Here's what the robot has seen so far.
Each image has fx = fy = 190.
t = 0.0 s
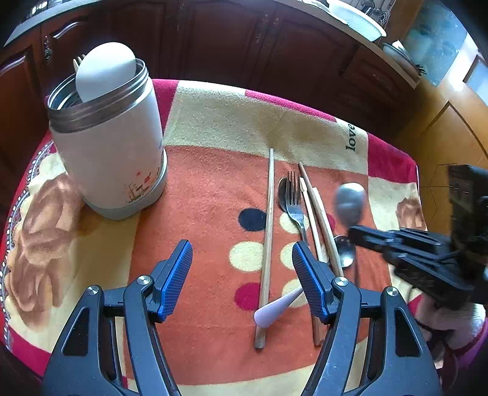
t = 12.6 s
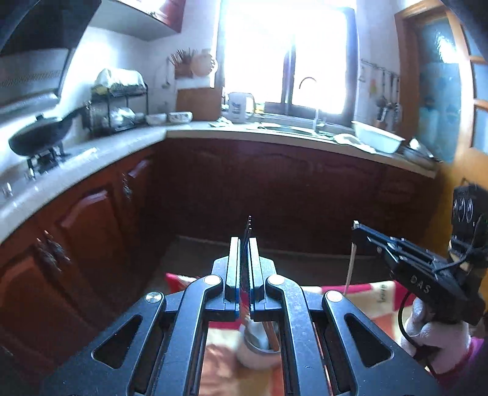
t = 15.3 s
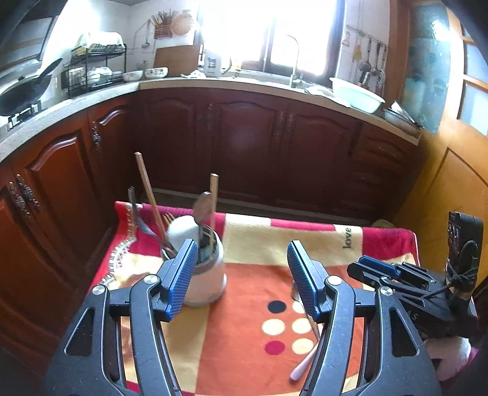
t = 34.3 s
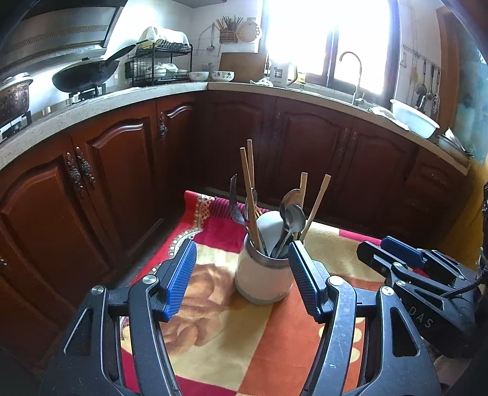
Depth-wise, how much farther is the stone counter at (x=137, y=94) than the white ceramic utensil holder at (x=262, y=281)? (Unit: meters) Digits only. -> 0.280
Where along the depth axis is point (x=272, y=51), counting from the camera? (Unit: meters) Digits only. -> 1.197
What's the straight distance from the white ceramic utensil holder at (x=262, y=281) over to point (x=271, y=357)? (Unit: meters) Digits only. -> 0.136
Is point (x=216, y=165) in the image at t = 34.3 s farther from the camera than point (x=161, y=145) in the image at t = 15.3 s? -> yes
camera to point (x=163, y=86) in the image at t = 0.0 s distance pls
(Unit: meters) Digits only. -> 0.208
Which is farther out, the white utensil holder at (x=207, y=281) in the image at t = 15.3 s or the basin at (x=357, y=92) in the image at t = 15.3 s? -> basin
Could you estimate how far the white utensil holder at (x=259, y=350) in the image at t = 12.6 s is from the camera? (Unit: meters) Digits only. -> 0.213
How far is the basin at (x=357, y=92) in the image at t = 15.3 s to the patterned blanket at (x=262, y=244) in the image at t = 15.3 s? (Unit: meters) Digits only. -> 0.978
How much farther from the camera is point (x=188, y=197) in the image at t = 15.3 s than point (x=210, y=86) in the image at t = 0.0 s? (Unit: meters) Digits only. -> 1.031
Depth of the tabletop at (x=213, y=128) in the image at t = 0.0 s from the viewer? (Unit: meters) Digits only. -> 0.229
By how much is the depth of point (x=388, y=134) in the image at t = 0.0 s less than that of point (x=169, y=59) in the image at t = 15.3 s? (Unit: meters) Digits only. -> 0.227
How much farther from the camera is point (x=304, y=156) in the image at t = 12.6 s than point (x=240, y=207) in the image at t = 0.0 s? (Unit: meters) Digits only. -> 0.676
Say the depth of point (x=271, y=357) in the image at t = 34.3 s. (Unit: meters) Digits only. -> 0.212
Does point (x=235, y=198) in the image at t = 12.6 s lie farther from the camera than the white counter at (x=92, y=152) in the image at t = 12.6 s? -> yes
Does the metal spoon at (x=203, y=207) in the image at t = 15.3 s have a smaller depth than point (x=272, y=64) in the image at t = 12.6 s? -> yes
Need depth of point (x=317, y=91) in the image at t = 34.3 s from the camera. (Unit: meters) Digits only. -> 1.169
